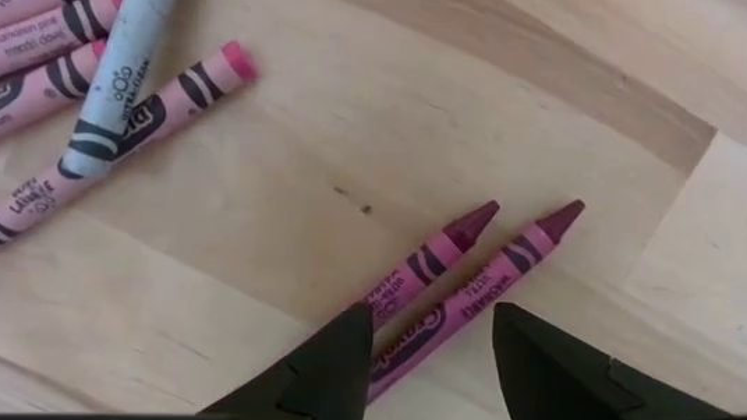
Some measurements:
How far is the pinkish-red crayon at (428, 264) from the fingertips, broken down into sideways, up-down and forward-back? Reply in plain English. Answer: It needs 0.2 centimeters to the left, 1.3 centimeters up and 0.2 centimeters forward.
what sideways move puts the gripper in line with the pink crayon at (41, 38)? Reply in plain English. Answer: 8.5 centimeters to the left, roughly.
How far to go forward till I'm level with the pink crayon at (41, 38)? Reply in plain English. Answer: 0.8 centimeters in the pointing direction.
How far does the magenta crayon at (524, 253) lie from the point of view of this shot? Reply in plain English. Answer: 10.8 centimeters, roughly.
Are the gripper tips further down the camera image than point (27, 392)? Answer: No.
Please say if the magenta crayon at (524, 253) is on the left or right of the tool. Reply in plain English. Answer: I'm going with right.
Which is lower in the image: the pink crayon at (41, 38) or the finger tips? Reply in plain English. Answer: In the image, the finger tips appear lower than the pink crayon at (41, 38).
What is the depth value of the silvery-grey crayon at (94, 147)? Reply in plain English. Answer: About 9.4 centimeters.
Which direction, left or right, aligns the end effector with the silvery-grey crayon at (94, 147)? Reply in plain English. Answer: I'd say left.
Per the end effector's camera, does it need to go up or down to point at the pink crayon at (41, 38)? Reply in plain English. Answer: Up, in its own frame.
